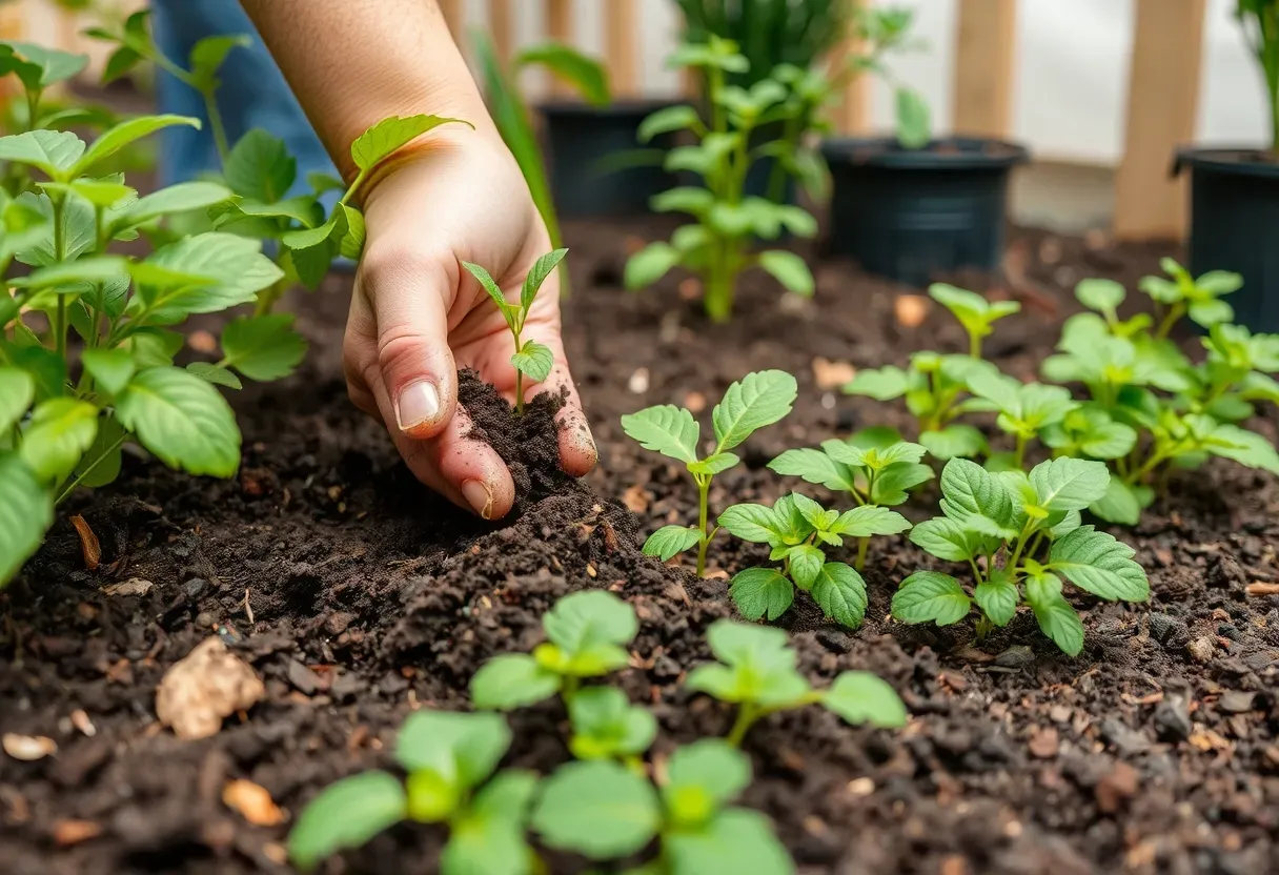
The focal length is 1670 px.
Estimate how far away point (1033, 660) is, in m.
0.74
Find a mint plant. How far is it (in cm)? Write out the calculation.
Position in the image: (723, 187)
Edges: (717, 36), (726, 320)
Span in pixels = √((726 − 717)² + (320 − 36)²) = 284 px
Physical span ≈ 19.5 cm
Depth = focal length × physical span / span in pixels = 1670 × 19.5 / 284 = 114.7 cm
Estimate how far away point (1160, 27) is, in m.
1.29
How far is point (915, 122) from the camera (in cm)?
120.7
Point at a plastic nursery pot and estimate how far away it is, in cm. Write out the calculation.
Position in the image: (919, 204)
Edges: (830, 208), (1007, 199)
Span in pixels = √((1007 − 830)² + (208 − 199)²) = 177 px
Physical span ≈ 13.5 cm
Depth = focal length × physical span / span in pixels = 1670 × 13.5 / 177 = 127.4 cm
